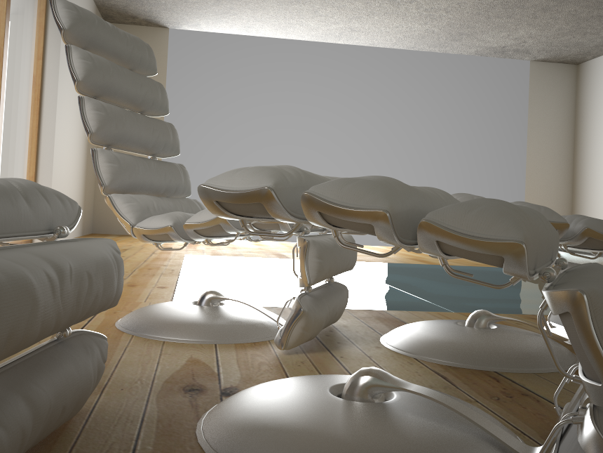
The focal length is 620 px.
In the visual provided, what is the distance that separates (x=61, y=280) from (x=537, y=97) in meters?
8.08

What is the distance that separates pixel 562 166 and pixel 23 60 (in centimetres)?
649

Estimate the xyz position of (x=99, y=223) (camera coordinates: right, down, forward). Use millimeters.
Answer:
(-2332, -33, 7115)

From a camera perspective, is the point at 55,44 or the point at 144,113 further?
the point at 55,44

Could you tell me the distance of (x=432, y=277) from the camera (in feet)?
13.0

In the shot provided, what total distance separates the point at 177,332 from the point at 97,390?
499mm

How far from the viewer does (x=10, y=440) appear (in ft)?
2.37

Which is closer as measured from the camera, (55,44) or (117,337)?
(117,337)

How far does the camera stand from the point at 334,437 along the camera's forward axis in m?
0.90

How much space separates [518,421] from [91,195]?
252 inches

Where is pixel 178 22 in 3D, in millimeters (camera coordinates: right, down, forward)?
(-1398, -2317, 6911)

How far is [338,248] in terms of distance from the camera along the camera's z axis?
1763mm

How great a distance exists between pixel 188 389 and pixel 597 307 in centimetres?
83

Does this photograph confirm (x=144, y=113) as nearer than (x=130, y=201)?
No

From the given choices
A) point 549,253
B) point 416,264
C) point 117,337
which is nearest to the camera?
point 549,253

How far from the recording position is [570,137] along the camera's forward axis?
8.05m

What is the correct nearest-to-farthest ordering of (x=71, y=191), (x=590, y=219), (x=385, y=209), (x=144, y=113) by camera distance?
(x=385, y=209)
(x=590, y=219)
(x=144, y=113)
(x=71, y=191)

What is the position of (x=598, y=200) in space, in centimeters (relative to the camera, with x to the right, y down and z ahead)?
(357, -32, 757)

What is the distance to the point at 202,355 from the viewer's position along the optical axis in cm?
155

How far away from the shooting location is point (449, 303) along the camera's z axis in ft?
9.10

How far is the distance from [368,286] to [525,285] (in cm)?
109

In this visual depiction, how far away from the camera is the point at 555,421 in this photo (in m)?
1.20

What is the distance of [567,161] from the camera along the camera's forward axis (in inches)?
317
